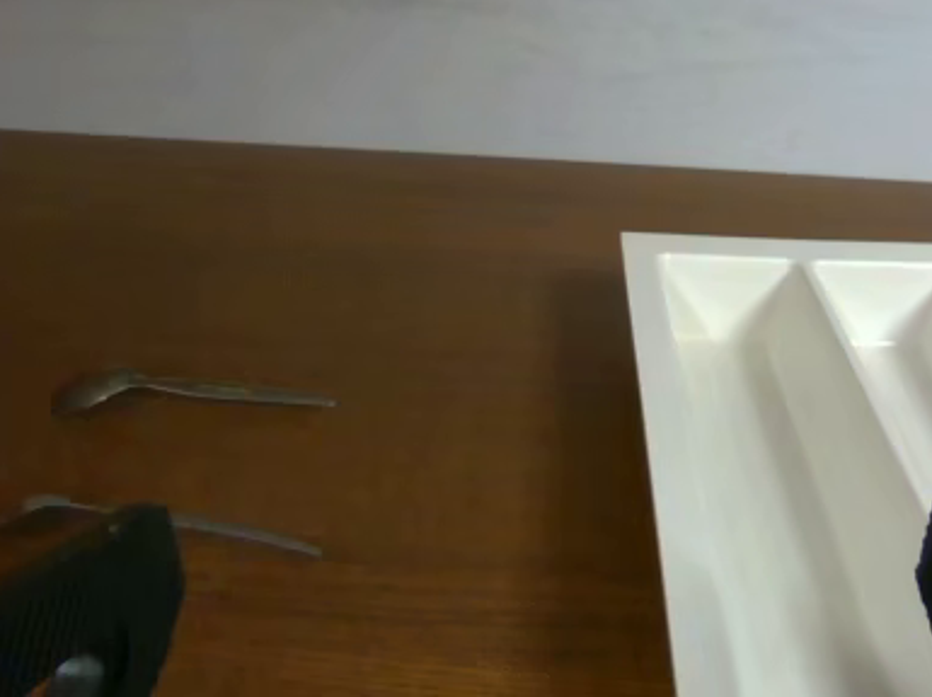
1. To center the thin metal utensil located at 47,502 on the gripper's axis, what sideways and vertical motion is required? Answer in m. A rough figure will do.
0.20 m left and 0.15 m down
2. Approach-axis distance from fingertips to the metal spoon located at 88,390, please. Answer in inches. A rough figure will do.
around 9 in
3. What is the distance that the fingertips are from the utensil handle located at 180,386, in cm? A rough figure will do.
around 33 cm
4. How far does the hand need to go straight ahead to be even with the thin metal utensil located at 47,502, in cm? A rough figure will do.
around 17 cm
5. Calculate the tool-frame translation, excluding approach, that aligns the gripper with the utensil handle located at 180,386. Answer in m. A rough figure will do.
0.18 m left and 0.15 m down
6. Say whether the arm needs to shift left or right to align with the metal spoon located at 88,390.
left
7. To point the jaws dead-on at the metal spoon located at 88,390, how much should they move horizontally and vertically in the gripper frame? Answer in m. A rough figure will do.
0.22 m left and 0.14 m down
